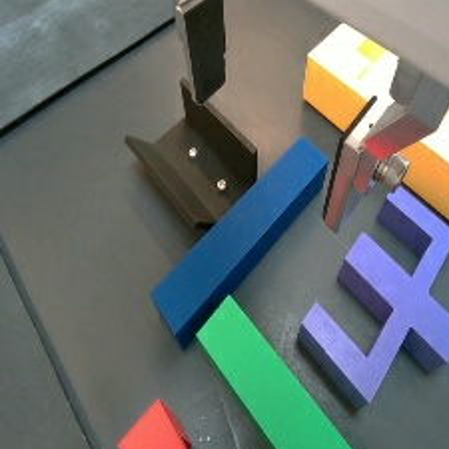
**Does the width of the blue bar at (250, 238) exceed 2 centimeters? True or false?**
true

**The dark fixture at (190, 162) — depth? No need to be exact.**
about 36 centimeters

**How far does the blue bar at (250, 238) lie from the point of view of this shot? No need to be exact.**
about 29 centimeters

